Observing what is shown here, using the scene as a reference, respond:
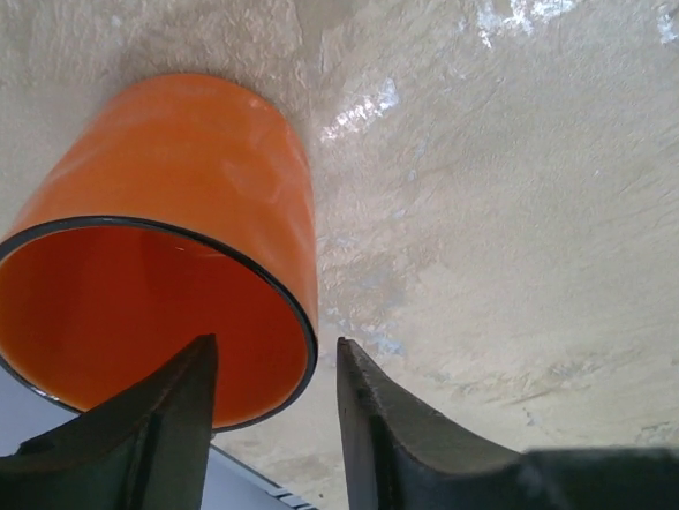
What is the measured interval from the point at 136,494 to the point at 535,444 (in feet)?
1.125

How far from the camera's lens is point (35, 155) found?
18.1cm

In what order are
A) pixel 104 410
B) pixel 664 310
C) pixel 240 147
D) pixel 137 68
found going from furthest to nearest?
pixel 664 310 > pixel 137 68 > pixel 240 147 > pixel 104 410

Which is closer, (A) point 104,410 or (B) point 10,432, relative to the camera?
(A) point 104,410

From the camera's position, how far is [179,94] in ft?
0.478

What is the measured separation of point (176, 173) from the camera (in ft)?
0.369

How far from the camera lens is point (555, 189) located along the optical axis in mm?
203

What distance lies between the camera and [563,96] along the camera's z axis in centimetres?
17.6

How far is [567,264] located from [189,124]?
0.588 ft

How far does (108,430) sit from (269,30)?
5.03 inches

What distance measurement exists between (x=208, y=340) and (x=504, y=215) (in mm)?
136

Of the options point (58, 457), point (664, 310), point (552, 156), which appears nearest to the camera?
point (58, 457)

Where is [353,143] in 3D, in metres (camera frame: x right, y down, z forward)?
(0.005, -0.041, 0.184)

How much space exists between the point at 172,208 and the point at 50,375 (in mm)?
73

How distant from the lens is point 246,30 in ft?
0.509

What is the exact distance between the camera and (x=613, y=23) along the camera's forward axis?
160 mm

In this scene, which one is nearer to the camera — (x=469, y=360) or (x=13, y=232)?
(x=13, y=232)

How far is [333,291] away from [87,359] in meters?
0.119

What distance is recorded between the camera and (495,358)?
28.0 cm

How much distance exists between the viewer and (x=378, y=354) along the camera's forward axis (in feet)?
0.897

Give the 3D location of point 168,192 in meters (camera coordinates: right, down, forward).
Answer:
(-0.037, -0.014, 0.106)

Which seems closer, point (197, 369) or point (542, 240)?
point (197, 369)

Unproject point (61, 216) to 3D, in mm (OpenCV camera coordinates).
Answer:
(-57, -8, 98)
